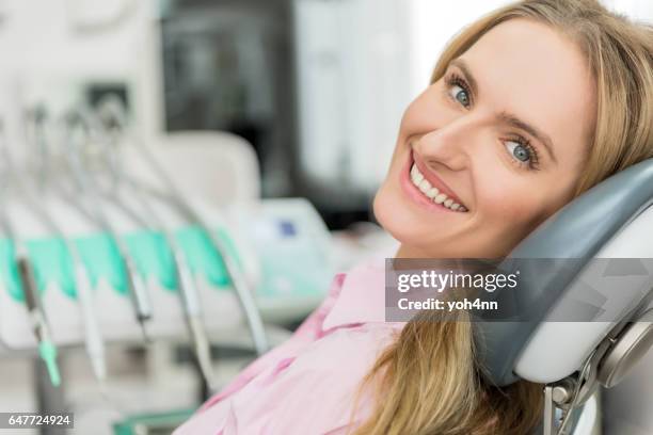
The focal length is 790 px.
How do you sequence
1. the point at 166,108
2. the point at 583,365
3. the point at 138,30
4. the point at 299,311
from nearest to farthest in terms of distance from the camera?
the point at 583,365 → the point at 299,311 → the point at 138,30 → the point at 166,108

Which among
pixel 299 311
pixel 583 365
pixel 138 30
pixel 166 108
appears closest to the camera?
pixel 583 365

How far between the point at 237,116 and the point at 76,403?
6.22 feet

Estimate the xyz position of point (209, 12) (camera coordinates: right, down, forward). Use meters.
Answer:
(-0.37, -0.65, 2.53)

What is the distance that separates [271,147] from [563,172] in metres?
2.12

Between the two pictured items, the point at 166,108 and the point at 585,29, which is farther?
the point at 166,108

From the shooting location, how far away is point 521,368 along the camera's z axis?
0.54 metres

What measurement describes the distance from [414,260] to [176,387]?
56.7 inches

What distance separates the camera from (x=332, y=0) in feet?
8.57

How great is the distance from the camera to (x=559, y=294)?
0.51m

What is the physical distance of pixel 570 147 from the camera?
1.86ft

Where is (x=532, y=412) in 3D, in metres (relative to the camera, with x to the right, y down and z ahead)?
(0.17, 0.16, 0.63)

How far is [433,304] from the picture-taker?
0.57 m

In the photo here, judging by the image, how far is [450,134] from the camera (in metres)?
0.59

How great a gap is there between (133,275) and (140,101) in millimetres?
1343

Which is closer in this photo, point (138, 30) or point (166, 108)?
point (138, 30)

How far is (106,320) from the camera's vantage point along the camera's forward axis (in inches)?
34.8

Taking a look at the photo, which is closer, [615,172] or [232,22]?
[615,172]

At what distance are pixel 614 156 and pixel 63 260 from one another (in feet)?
1.99

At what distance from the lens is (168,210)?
1.07 metres

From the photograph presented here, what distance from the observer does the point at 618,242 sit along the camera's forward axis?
0.49m

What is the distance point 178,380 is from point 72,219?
1.15m

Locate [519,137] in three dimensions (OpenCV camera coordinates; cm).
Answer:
(14, -6, 57)
